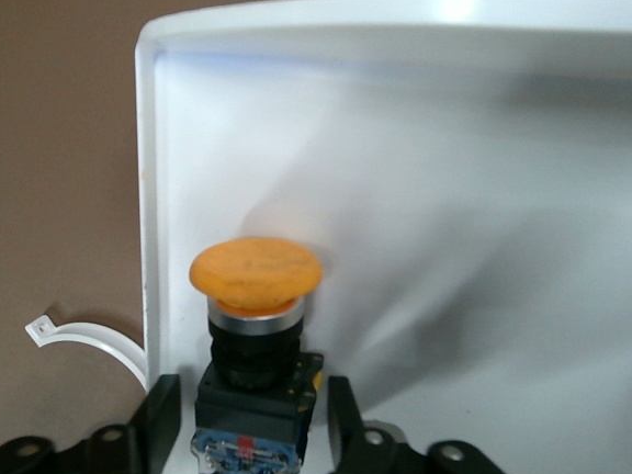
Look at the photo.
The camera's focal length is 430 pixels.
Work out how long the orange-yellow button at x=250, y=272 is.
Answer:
42 mm
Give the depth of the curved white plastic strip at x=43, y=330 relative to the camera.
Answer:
430 mm
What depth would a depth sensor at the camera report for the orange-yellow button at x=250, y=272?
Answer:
132 mm
